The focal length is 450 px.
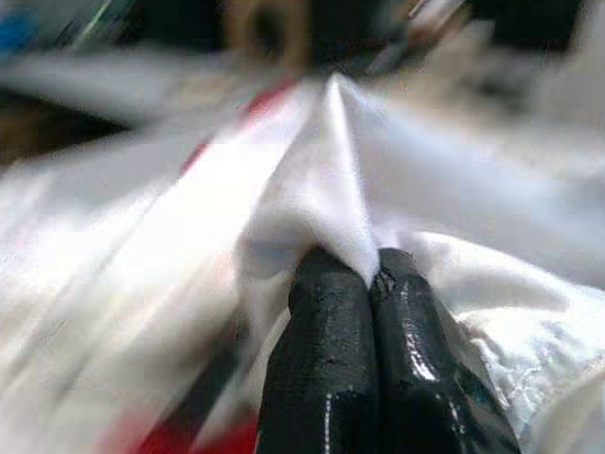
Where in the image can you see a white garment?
(331, 177)

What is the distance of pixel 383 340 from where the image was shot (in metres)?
0.062

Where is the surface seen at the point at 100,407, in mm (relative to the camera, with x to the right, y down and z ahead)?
(-88, 79, 199)

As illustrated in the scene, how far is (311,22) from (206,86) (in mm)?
231

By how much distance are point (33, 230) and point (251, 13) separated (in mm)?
677

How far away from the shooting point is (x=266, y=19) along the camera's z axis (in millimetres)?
876

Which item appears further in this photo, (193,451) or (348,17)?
(348,17)

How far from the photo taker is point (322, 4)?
848mm

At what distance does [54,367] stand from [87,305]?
0.107ft

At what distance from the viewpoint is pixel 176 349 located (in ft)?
0.648

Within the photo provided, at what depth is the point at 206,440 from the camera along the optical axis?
0.599ft

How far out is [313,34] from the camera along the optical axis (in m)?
0.858

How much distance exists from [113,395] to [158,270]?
0.196 ft

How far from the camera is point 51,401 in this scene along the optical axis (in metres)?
0.213

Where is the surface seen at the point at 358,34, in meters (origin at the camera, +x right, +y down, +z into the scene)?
(0.119, -0.408, 0.947)

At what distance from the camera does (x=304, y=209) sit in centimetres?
8.4

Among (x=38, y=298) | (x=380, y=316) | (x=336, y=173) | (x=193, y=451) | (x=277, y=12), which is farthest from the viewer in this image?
(x=277, y=12)

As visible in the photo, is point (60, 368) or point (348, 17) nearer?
point (60, 368)
